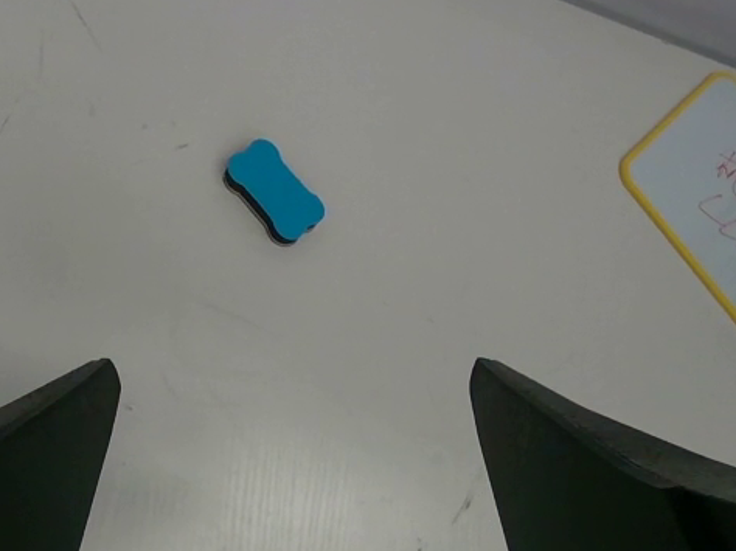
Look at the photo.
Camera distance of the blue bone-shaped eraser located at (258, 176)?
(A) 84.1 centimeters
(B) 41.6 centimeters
(B) 41.6 centimeters
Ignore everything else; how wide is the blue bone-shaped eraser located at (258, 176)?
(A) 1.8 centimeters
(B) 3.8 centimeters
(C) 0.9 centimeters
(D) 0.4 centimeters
(B) 3.8 centimeters
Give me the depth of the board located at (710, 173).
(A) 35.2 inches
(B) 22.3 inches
(B) 22.3 inches
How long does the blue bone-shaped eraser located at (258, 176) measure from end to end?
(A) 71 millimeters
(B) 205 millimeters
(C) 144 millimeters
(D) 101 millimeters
(A) 71 millimeters
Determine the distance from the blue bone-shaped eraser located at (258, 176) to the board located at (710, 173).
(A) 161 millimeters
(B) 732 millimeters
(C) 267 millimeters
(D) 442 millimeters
(D) 442 millimeters
